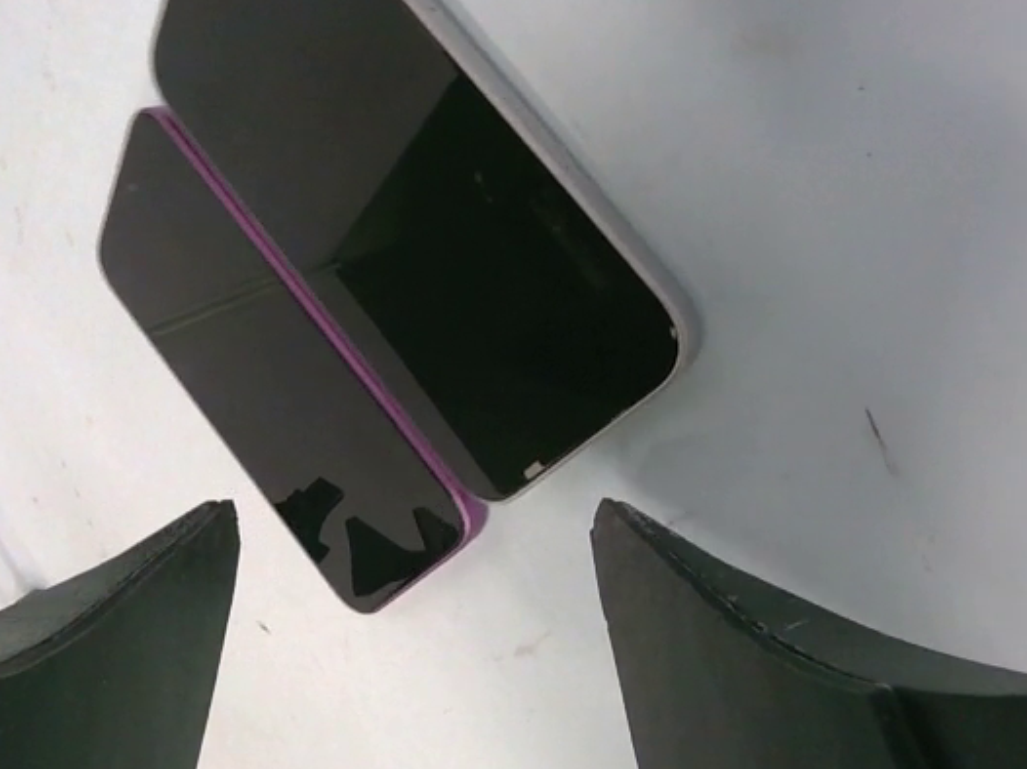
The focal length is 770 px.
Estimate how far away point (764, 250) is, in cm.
12.5
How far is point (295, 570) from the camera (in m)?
0.25
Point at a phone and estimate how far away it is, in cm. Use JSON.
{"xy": [358, 485], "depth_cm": 20.3}
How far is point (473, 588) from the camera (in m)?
0.20
